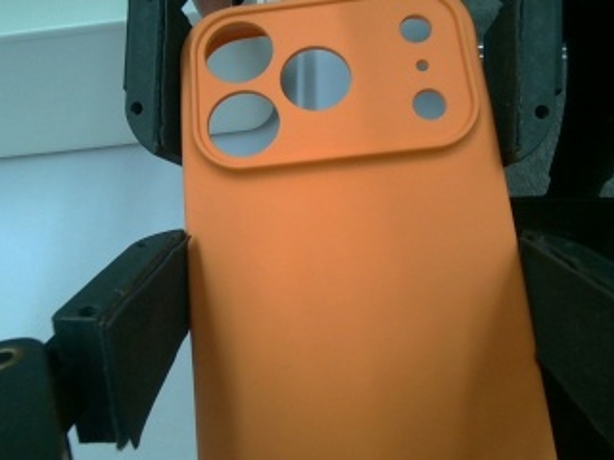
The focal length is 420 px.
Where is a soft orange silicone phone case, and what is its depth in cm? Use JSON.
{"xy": [361, 332], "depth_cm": 8.3}
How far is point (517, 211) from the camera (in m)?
0.423
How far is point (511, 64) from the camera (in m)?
0.096
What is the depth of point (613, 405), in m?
0.061
